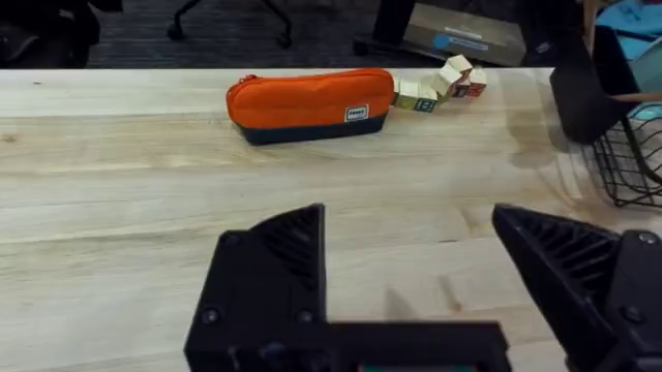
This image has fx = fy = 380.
what depth is the orange pouch @ (309, 101) at
Give it in inches. Digits only. -> 19.5
What's the z-distance of pixel (342, 202) from the camera, in inches? Digits only. -> 20.1
For this photo, is pixel (531, 59) or pixel (231, 133) closer to the camera? -> pixel (231, 133)
For my depth test, please say which of pixel (383, 51) and pixel (36, 227) is the farther object. -> pixel (383, 51)
